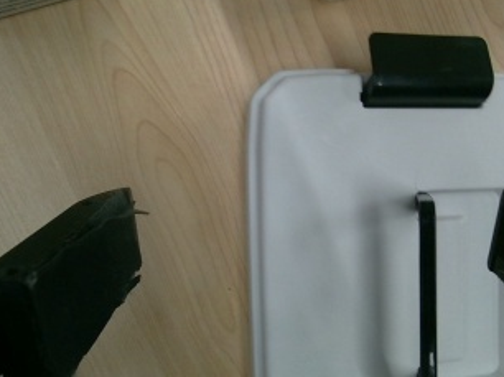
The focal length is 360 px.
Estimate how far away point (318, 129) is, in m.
0.177
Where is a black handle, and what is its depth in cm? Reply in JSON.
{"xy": [427, 285], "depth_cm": 18.1}
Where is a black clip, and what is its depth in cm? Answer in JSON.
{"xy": [429, 71], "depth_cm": 17.5}
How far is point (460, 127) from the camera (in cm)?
19.0
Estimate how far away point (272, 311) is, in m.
0.181
